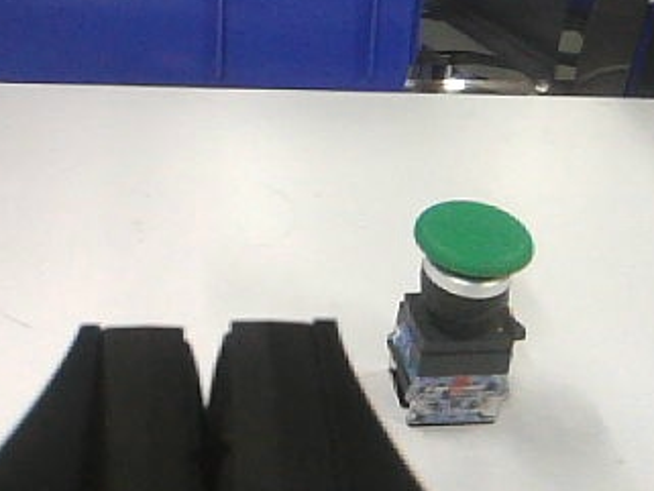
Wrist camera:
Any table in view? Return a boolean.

true

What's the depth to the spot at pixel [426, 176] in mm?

about 496 millimetres

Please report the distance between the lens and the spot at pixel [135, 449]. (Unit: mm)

about 91 millimetres

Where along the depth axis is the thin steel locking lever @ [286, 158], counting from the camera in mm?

not in this picture

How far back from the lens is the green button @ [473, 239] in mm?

about 327 millimetres

